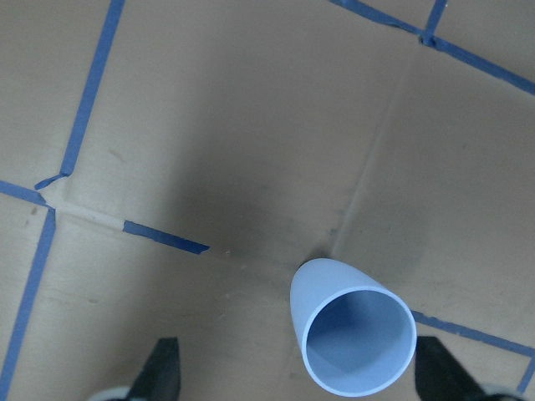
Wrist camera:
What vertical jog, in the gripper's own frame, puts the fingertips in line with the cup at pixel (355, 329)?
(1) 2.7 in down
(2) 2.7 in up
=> (1) 2.7 in down
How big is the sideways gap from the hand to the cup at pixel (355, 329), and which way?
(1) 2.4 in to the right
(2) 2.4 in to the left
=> (1) 2.4 in to the right
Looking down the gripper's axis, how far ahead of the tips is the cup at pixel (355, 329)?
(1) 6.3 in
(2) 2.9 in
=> (1) 6.3 in
